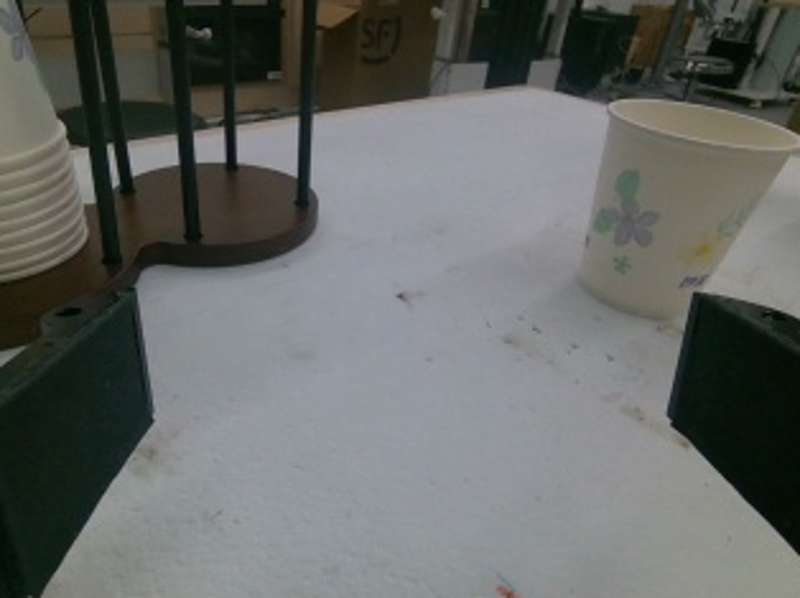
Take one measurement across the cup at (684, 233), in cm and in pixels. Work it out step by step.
Actual span ≈ 9.9 cm
Opposite edges: (669, 320), (708, 107)
Apparent span = √((708 - 669)² + (320 - 107)²) = 217 px
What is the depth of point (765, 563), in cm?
14.7
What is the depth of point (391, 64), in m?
2.528
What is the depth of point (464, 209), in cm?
33.4
